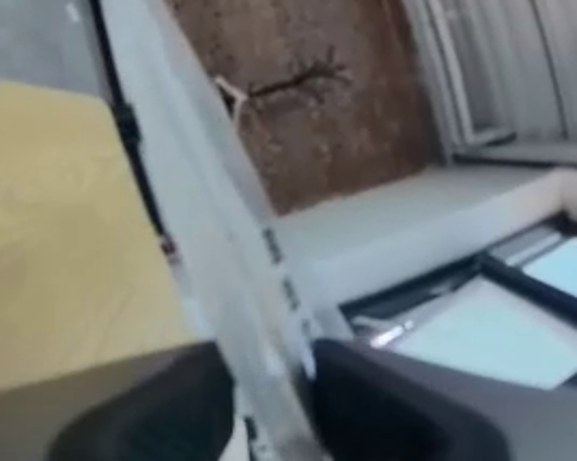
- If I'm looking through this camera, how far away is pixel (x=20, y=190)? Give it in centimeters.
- 18.4 cm.
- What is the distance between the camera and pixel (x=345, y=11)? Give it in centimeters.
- Maybe 224.1 cm.
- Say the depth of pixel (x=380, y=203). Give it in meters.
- About 2.148 m from the camera.
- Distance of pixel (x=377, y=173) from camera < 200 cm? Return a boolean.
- false
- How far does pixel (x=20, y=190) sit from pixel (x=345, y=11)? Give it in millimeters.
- It comes to 2769 mm.
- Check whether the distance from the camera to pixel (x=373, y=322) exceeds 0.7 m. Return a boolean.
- true
